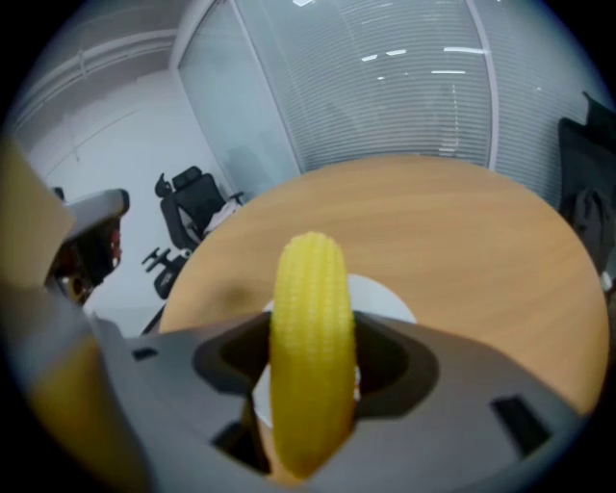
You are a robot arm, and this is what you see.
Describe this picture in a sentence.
A gripper holds a yellow corn cob above a white plate on a round wooden table, in a room with glass walls and black office chairs.
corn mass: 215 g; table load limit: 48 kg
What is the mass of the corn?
The corn's mass is 215 g.
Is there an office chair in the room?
Yes, there is a black office chair in the room.
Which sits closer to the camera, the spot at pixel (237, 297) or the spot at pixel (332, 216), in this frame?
the spot at pixel (237, 297)
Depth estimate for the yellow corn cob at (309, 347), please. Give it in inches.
Estimated at 2.6 inches.
